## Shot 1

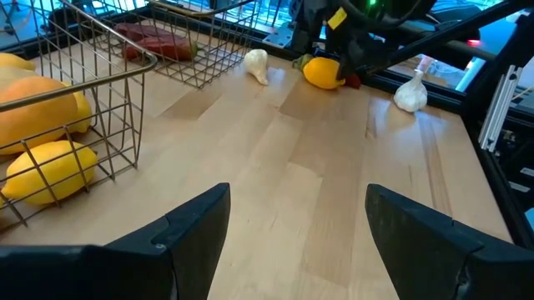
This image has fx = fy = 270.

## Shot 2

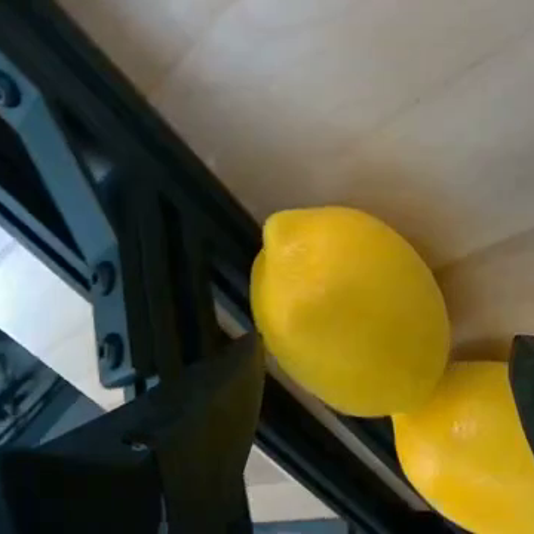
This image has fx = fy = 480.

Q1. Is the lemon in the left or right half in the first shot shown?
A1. left

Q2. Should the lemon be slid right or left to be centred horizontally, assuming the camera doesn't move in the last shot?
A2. left

